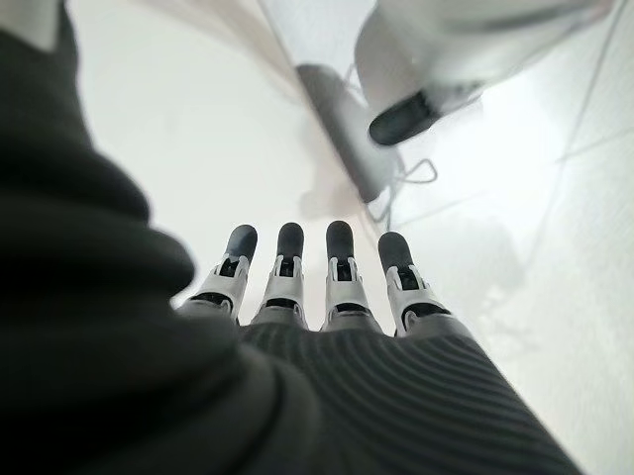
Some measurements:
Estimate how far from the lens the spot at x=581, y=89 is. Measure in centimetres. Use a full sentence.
The camera sees the spot at x=581, y=89 at a depth of 42.9 centimetres.
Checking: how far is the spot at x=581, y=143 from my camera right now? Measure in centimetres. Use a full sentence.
Along the camera's viewing axis, the spot at x=581, y=143 is 44.0 centimetres out.
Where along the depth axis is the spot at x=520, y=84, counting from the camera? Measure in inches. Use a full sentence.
In camera coordinates, the spot at x=520, y=84 has a depth of 18.0 inches.
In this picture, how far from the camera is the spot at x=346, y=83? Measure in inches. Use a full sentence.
From the viewpoint of this photo, the spot at x=346, y=83 is 21.2 inches away.
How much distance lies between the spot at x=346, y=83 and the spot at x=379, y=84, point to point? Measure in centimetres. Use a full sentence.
The spot at x=346, y=83 and the spot at x=379, y=84 sit about 6.0 centimetres from each other.
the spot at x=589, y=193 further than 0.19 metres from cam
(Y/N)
Y
